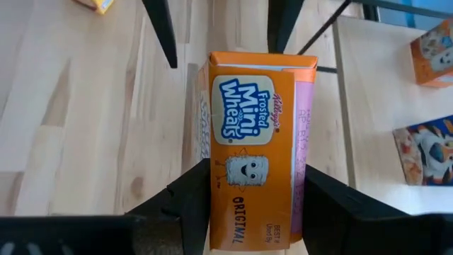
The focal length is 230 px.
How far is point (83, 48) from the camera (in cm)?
38.7
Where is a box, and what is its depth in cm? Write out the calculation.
Location: (432, 47)
Endpoints: (431, 30), (431, 86)
Size in the image = 86 − 30 = 56 px
Actual size ≈ 7.6 cm
Distance from the camera = focal length × actual size ÷ size in the image = 230 × 7.6 ÷ 56 = 31.2 cm
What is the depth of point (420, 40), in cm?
32.7
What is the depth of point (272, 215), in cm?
7.9
